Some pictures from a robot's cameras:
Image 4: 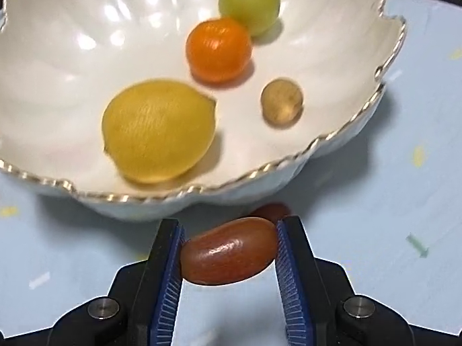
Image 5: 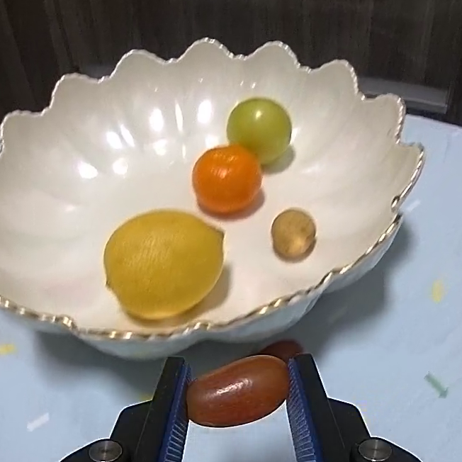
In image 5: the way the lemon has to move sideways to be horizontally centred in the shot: right.
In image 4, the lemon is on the left.
